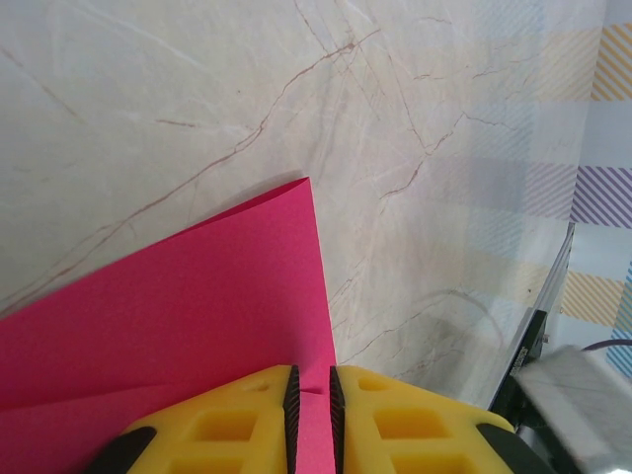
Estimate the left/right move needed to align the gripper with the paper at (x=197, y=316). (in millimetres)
left 22
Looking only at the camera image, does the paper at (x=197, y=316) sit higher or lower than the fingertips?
higher
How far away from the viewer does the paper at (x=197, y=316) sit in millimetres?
73
